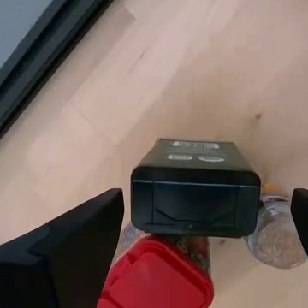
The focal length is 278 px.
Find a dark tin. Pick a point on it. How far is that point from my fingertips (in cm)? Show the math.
Where the fingertips would meet: at (206, 205), depth ≈ 11.0 cm
Dark tin: at (195, 198), depth ≈ 11.7 cm
Ahead = object depth − fingertip depth = 11.7 − 11.0 = 0.7 cm
Right of the fingertips ≈ -0.4 cm
Down from the fingertips ≈ -0.1 cm
Straight-line distance = √(ahead² + right² + down²) = √(0.7² + (-0.4)² + (-0.1)²) = 0.8 cm
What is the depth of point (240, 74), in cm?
18.4
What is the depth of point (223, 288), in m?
0.218
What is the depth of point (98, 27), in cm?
18.2
